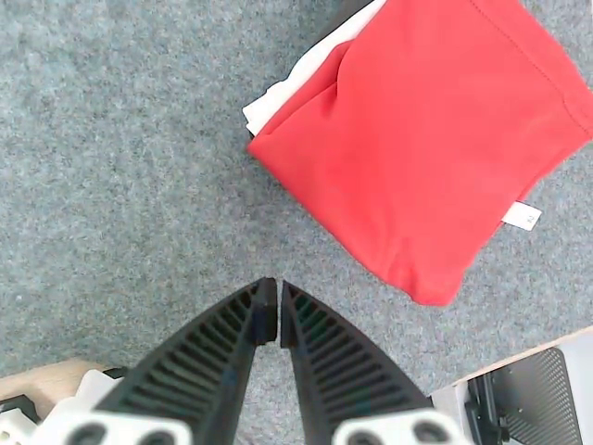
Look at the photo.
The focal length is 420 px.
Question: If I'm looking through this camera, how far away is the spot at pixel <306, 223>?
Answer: Maybe 0.288 metres.

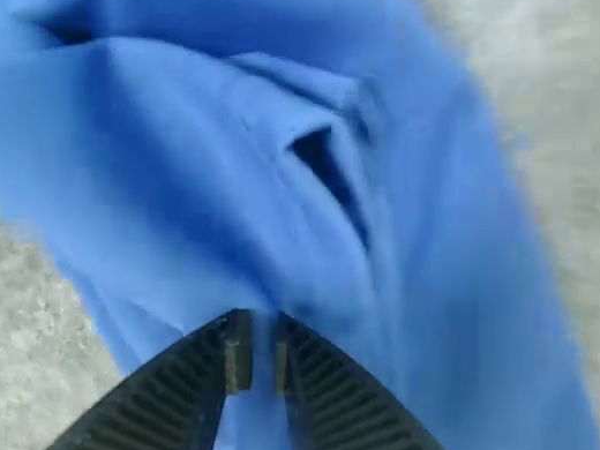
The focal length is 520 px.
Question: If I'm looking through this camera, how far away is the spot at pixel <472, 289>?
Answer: Maybe 0.132 metres.

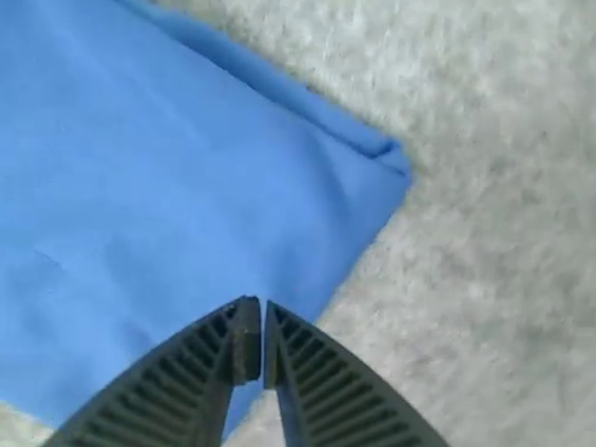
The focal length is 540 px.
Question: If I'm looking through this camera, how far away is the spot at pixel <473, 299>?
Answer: Maybe 0.221 metres.

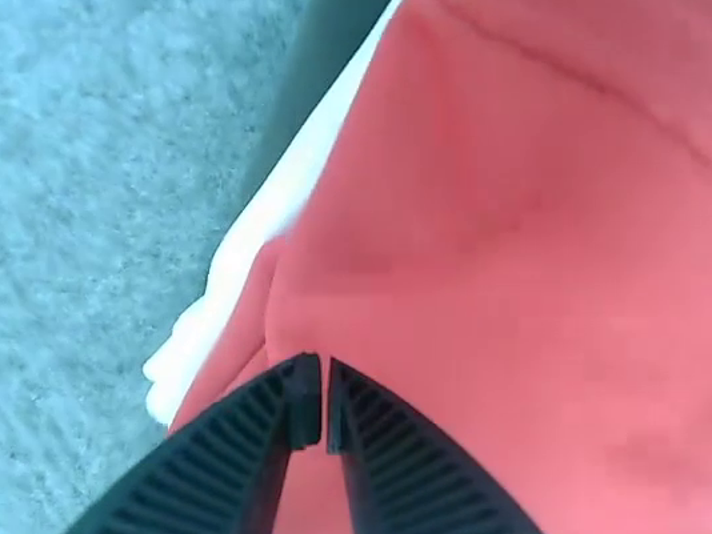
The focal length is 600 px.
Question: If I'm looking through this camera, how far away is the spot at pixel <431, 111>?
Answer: Maybe 0.145 metres.

